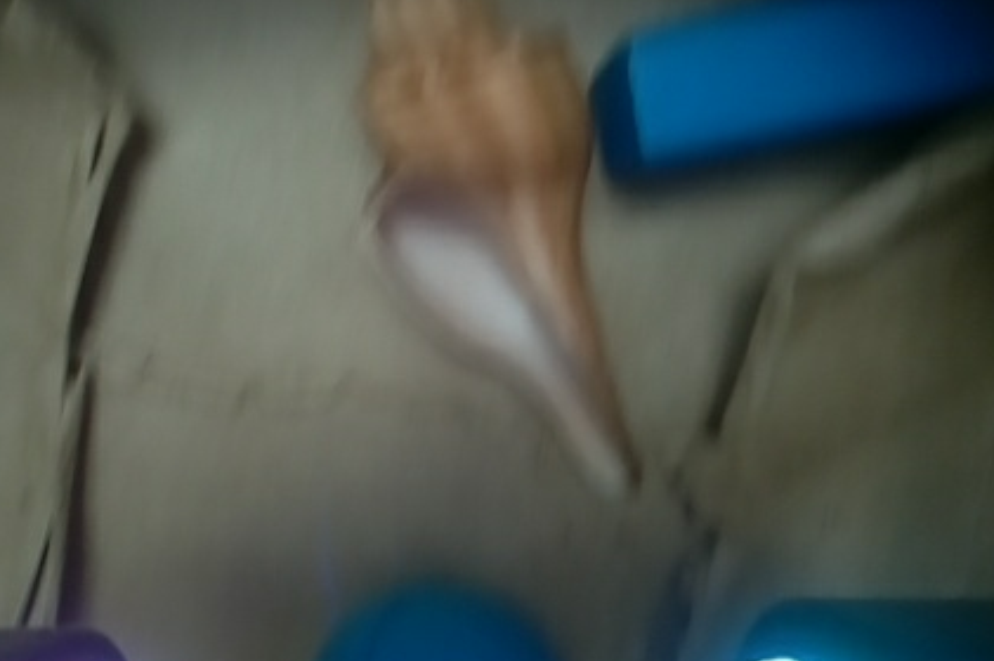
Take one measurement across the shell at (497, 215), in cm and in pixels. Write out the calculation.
Physical span: about 2.8 cm
Opposite edges: (379, 231), (583, 204)
Span in pixels = sqrt((583 - 379)^2 + (231 - 204)^2) = 206 px
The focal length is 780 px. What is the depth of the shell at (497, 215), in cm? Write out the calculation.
Depth = focal length * physical span / span in pixels = 780 * 2.8 / 206 = 10.6 cm
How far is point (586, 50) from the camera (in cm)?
11.5
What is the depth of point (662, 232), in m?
0.120
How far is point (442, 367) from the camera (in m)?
0.124
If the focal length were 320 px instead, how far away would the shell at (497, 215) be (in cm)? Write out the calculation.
Depth = focal length * physical span / span in pixels = 320 * 2.8 / 206 = 4.3 cm
